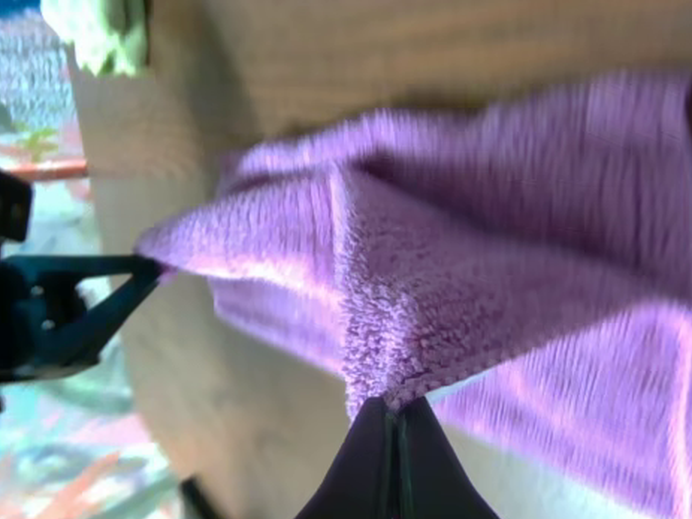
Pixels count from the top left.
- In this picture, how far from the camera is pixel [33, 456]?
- 1146 mm from the camera.
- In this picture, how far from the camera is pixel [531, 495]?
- 171 mm from the camera.
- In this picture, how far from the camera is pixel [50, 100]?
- 1010 mm from the camera.
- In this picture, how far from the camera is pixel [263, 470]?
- 413 mm from the camera.
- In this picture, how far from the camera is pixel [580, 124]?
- 123 mm from the camera.
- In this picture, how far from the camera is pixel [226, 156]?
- 336 mm from the camera.
